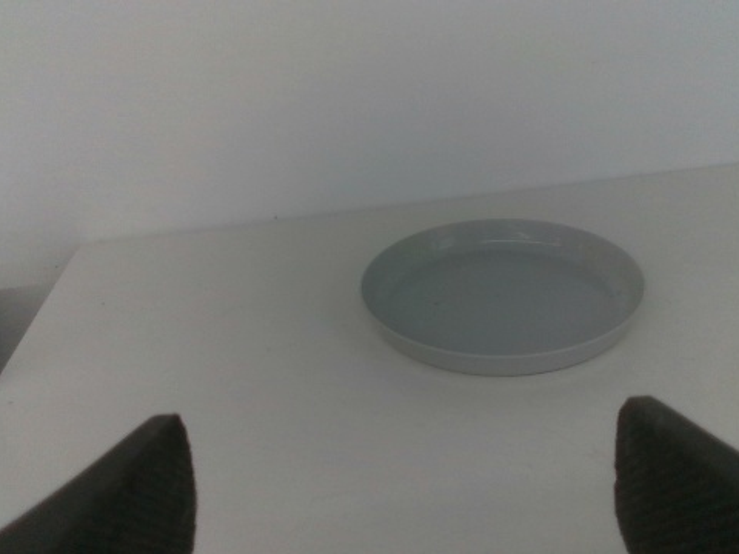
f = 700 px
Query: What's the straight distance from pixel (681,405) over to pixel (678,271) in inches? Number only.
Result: 6.2
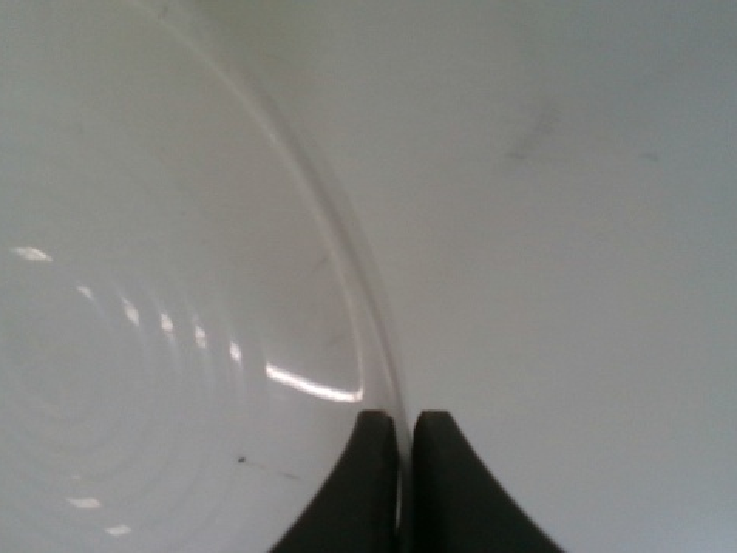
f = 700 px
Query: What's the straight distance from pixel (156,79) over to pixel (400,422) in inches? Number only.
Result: 5.0
